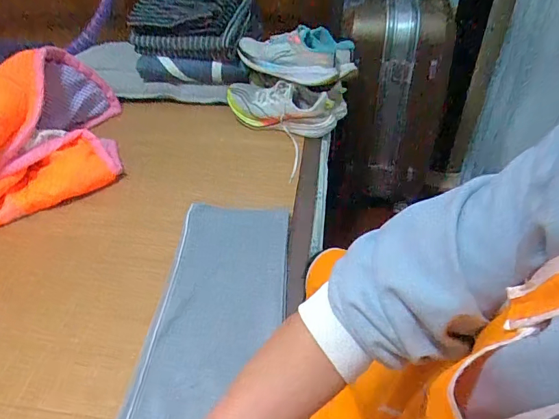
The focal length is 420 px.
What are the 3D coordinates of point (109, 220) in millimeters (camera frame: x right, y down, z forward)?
(-346, 23, 860)

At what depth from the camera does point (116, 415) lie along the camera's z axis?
23.35 inches

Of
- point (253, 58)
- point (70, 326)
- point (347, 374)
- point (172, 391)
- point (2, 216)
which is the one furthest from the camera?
point (253, 58)

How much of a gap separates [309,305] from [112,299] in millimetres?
526

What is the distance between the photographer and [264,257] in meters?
0.793

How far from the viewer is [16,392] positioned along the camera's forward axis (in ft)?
2.047

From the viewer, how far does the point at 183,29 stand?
1.003 metres

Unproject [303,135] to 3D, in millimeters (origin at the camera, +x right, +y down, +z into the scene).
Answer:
(57, -180, 1025)

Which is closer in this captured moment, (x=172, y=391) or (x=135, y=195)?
(x=172, y=391)

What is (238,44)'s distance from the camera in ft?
3.340

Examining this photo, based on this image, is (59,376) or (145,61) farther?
(145,61)

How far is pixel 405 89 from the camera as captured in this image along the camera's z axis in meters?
1.105

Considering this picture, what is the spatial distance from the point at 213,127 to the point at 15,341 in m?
0.568

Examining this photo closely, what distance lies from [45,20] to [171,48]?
1.355 feet

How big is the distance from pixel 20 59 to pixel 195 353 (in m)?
0.725

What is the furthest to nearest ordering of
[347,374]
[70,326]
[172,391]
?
[70,326]
[172,391]
[347,374]

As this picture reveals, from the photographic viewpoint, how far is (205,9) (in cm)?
88.2

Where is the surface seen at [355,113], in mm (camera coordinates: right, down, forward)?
(185, -233, 1033)

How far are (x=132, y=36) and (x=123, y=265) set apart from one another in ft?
2.129

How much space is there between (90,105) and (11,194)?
1.013ft

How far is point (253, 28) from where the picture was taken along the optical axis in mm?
1002

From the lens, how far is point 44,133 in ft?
3.041

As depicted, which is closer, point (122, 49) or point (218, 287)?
point (218, 287)
